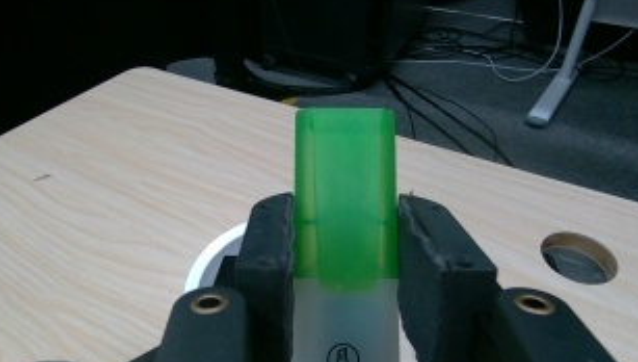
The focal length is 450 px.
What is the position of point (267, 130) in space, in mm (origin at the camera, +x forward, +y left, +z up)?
(472, 54, 53)

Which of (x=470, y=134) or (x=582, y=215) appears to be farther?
(x=470, y=134)

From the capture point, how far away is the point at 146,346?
27.8 cm

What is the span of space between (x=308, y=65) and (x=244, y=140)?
1548 mm

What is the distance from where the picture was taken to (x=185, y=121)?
1.612ft

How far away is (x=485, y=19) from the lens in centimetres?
222.7

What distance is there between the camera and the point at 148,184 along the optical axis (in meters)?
0.407

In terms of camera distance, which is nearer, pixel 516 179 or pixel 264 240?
pixel 264 240

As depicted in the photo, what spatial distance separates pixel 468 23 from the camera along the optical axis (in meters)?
2.277

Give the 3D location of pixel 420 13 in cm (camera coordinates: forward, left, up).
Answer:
(220.1, -48.3, 79.6)

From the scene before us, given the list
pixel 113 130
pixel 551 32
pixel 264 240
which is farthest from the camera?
pixel 551 32

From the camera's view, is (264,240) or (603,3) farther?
(603,3)

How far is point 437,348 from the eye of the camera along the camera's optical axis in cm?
7.5

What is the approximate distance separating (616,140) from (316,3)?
1169 mm

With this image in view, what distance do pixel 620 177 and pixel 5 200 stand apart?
5.111ft

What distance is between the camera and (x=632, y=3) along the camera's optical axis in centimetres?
163.1

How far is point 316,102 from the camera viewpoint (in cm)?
180.0

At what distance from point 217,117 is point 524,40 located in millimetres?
1994

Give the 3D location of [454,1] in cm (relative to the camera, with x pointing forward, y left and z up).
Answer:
(226.3, -65.9, 87.8)

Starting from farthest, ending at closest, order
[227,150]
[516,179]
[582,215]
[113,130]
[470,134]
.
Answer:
[470,134]
[113,130]
[227,150]
[516,179]
[582,215]

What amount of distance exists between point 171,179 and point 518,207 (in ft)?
0.988

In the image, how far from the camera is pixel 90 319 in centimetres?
29.5

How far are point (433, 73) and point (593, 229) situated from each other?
1.709m
